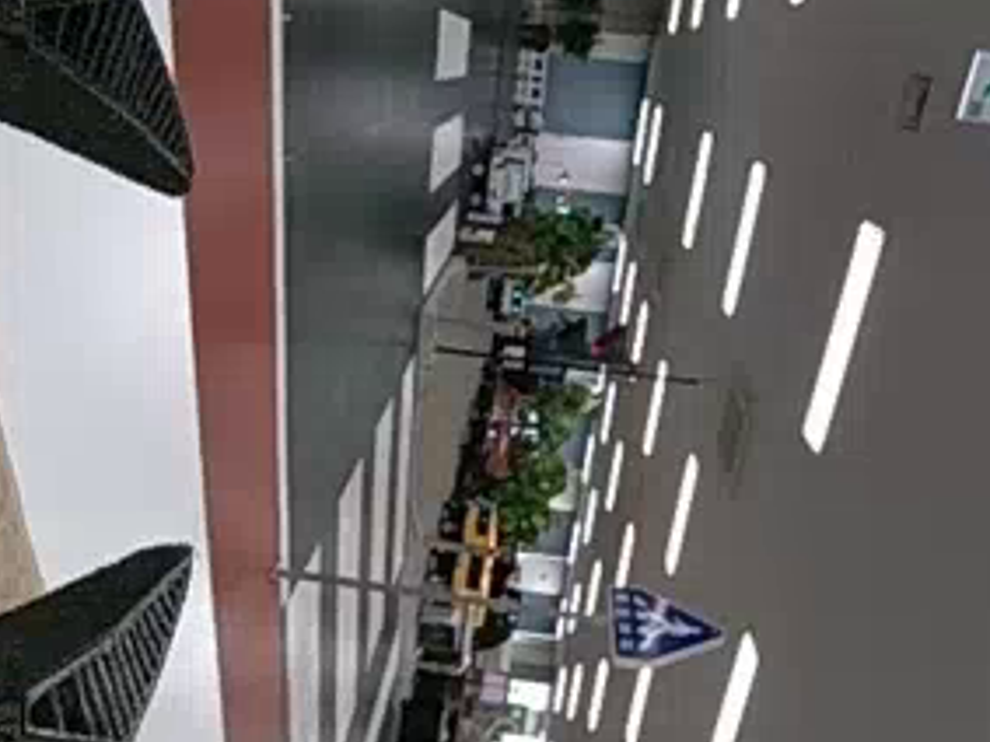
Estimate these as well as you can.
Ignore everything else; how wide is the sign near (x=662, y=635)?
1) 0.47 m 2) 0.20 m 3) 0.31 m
1) 0.47 m
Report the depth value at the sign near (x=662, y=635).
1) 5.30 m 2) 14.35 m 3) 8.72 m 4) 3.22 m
4) 3.22 m
